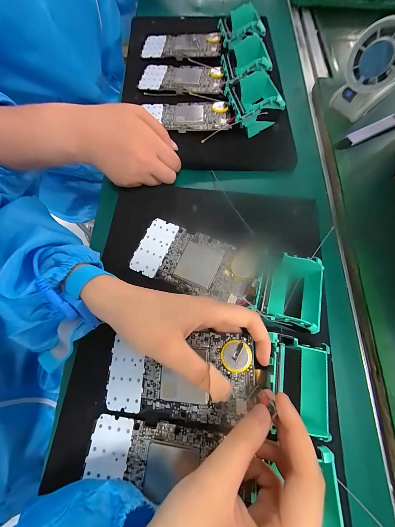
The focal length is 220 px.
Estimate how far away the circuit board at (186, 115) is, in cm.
30.3
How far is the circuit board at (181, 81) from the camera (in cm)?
33.8
